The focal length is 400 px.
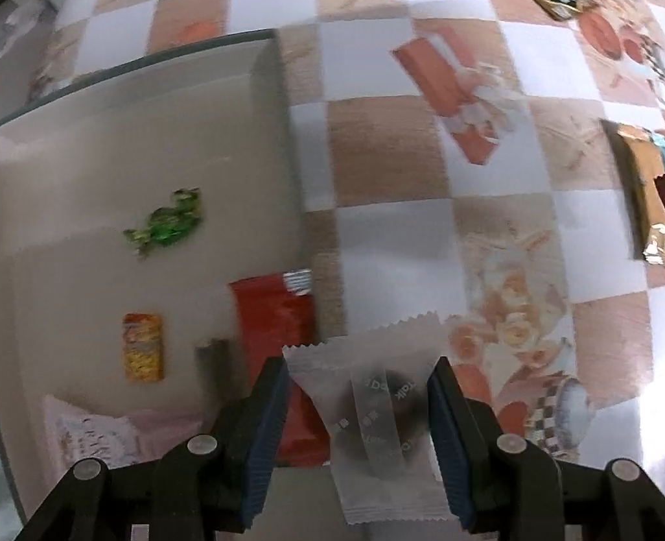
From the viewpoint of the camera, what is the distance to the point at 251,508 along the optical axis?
0.236ft

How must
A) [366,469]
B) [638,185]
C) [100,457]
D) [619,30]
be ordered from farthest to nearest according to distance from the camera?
[619,30], [638,185], [100,457], [366,469]

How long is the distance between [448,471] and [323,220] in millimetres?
149

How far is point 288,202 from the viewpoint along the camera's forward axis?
0.683ft

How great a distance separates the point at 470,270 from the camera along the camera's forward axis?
203 mm

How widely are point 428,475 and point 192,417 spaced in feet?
0.418

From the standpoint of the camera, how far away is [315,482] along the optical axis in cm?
18.7

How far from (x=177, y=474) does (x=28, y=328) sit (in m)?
0.212

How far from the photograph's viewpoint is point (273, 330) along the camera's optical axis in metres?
0.187

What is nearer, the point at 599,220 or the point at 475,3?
the point at 599,220

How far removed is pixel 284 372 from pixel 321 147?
141mm

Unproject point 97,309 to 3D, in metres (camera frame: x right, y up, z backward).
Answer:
(-0.136, -0.023, -0.202)

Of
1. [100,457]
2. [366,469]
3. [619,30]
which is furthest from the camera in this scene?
[619,30]

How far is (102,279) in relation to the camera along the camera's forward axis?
20.4cm

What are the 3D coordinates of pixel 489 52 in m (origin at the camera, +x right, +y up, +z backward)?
(0.102, 0.145, -0.222)

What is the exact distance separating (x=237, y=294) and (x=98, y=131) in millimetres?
149

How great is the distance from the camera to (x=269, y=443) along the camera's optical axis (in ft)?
0.300

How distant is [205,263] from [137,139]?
0.308ft

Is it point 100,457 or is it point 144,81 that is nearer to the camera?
point 100,457

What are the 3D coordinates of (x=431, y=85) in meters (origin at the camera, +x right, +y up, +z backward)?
(0.059, 0.112, -0.220)

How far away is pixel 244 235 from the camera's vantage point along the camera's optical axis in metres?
0.206

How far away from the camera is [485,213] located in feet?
0.680

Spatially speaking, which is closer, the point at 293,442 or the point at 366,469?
the point at 366,469
